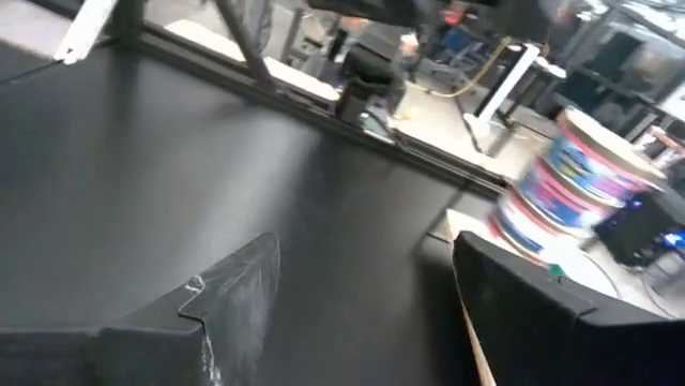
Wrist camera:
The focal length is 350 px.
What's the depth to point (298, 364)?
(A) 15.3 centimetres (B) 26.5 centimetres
(B) 26.5 centimetres
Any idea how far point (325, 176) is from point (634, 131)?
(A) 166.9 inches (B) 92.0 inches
(A) 166.9 inches
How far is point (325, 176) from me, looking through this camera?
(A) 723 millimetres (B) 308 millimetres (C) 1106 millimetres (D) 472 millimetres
(D) 472 millimetres
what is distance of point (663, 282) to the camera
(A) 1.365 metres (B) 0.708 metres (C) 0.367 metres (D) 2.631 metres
(D) 2.631 metres
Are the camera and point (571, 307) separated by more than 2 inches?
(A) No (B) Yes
(B) Yes
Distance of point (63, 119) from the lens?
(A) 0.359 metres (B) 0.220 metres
(A) 0.359 metres
